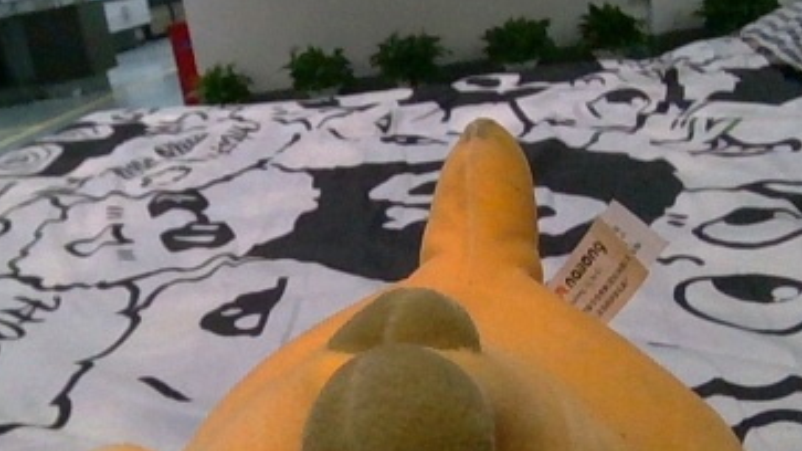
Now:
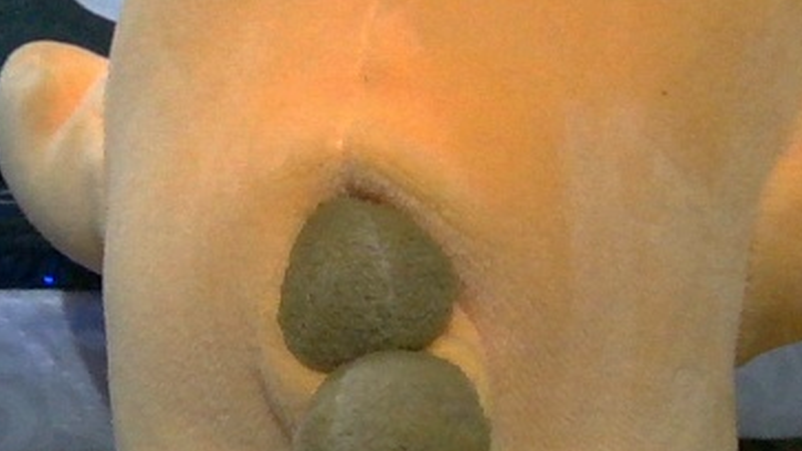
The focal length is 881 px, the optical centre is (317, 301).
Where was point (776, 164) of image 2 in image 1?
out of view
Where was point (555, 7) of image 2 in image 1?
out of view
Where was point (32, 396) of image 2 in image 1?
out of view
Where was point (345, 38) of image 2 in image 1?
out of view
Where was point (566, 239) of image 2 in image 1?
out of view
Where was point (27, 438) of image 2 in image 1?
out of view
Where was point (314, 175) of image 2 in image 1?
out of view
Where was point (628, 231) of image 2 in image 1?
out of view
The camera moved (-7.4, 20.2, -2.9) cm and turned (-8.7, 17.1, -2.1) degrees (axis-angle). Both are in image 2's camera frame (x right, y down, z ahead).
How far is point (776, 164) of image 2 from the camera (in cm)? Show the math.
In image 1: out of view, so can't triangulate
Depth by eye ≈ 12.2 cm
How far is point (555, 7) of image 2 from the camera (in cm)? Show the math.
In image 1: out of view, so can't triangulate
Depth by eye ≈ 9.2 cm
